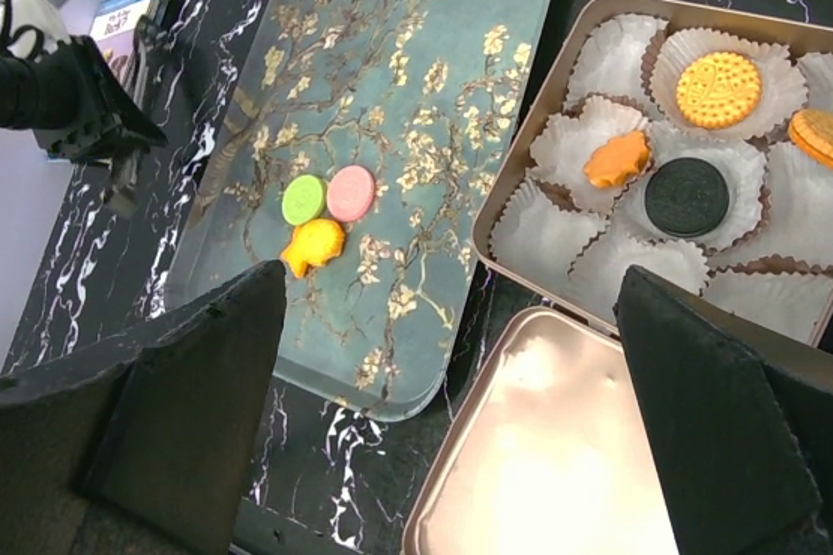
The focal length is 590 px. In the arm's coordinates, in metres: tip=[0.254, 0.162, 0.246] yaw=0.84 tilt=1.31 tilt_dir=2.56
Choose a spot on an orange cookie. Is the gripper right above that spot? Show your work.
Orange cookie: pixel (721, 87)
Going straight down, the gripper lands at: (649, 370)
Error right in the image ≈ 0.067 m
Error up in the image ≈ 0.156 m
Image right, in the arm's axes = (cos(yaw), sin(yaw)) = (cos(0.84), sin(0.84)) = (0.667, 0.745)
Image up, in the arm's axes = (-sin(yaw), cos(yaw)) = (-0.745, 0.667)
Move = error right × image right + error up × image up = 0.067 × (0.667, 0.745) + 0.156 × (-0.745, 0.667) = (-0.072, 0.154) m
Target = tip + move = (0.254, 0.162) + (-0.072, 0.154) = (0.182, 0.316) m
Distance to move = √((-0.072)² + 0.154²) = 0.170 m
Lined up (within 0.02 m)? 0.170 ≥ 0.02, so no
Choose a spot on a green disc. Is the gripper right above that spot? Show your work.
Green disc: pixel (303, 197)
Going straight down, the gripper lands at: (649, 370)
Error right in the image ≈ -0.253 m
Error up in the image ≈ 0.153 m
Image right, in the arm's axes = (cos(yaw), sin(yaw)) = (cos(0.84), sin(0.84)) = (0.667, 0.745)
Image up, in the arm's axes = (-sin(yaw), cos(yaw)) = (-0.745, 0.667)
Move = error right × image right + error up × image up = -0.253 × (0.667, 0.745) + 0.153 × (-0.745, 0.667) = (-0.283, -0.086) m
Target = tip + move = (0.254, 0.162) + (-0.283, -0.086) = (-0.029, 0.076) m
Distance to move = √((-0.283)² + (-0.086)²) = 0.296 m
Lined up (within 0.02 m)? 0.296 ≥ 0.02, so no
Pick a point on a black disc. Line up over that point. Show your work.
Black disc: pixel (688, 192)
Going straight down, the gripper lands at: (649, 370)
Error right in the image ≈ 0.038 m
Error up in the image ≈ 0.096 m
Image right, in the arm's axes = (cos(yaw), sin(yaw)) = (cos(0.84), sin(0.84)) = (0.667, 0.745)
Image up, in the arm's axes = (-sin(yaw), cos(yaw)) = (-0.745, 0.667)
Move = error right × image right + error up × image up = 0.038 × (0.667, 0.745) + 0.096 × (-0.745, 0.667) = (-0.046, 0.092) m
Target = tip + move = (0.254, 0.162) + (-0.046, 0.092) = (0.208, 0.254) m
Distance to move = √((-0.046)² + 0.092²) = 0.103 m
Lined up before the move (within 0.02 m)? 0.103 ≥ 0.02, so no
